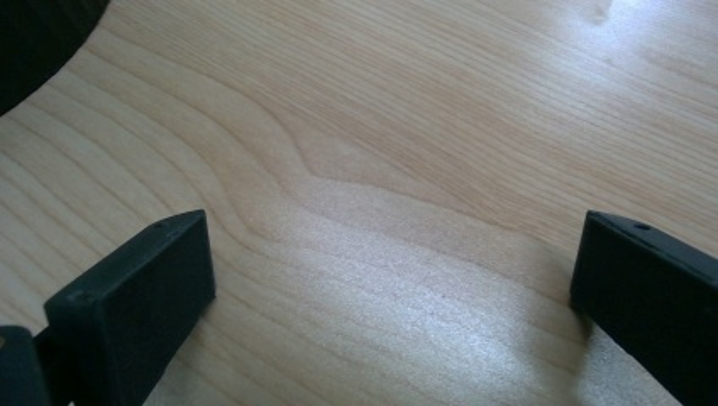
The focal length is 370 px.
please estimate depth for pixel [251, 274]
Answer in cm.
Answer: 10.0 centimetres.
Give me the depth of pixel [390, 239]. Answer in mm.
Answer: 105 millimetres.
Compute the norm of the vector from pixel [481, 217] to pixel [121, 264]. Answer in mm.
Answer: 89 millimetres.
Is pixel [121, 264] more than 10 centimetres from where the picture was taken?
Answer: No.
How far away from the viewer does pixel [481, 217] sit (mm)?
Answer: 108 millimetres.
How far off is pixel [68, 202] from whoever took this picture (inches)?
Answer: 4.3 inches.
